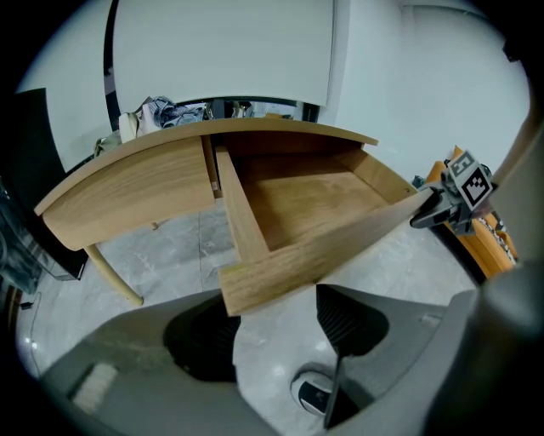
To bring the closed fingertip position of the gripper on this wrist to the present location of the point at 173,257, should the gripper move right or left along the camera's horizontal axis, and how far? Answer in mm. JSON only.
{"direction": "left", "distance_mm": 440}

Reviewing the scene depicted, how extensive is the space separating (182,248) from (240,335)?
1.415ft

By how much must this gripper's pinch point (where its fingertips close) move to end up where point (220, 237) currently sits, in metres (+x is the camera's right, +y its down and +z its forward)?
(-0.260, 0.024, 0.454)

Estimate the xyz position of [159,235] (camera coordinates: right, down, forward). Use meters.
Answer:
(-0.593, 0.077, 0.524)

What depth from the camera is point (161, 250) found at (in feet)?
1.524

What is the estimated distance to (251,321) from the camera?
0.325 metres

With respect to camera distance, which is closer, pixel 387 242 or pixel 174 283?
pixel 174 283

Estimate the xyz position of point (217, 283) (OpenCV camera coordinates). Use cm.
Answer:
(-20.4, 22.5, 40.4)

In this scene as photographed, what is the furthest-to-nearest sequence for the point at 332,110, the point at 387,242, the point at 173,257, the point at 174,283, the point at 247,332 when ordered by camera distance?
the point at 332,110, the point at 387,242, the point at 173,257, the point at 174,283, the point at 247,332

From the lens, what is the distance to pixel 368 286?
41.0 cm

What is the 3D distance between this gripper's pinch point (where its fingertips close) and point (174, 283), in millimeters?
499

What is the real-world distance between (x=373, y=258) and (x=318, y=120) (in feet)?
4.219

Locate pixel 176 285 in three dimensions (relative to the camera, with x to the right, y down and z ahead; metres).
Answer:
(-0.361, 0.240, 0.371)

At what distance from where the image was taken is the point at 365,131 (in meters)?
1.027

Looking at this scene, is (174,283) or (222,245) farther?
(222,245)

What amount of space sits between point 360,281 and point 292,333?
1.075 feet

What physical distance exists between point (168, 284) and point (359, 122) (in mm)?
1825

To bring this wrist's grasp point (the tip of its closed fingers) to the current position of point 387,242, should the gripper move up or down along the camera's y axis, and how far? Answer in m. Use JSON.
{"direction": "down", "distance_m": 0.069}

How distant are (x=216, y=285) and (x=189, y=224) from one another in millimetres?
384

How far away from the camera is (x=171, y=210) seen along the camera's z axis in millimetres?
181

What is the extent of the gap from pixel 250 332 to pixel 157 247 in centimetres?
55.0

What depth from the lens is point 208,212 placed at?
2.245 ft

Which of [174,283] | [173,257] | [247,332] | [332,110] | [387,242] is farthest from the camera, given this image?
[332,110]

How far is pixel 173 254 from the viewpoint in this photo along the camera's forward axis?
465 millimetres

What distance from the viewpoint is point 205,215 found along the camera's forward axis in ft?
2.187

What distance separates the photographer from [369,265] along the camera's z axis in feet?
1.569

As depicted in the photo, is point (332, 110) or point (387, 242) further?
point (332, 110)
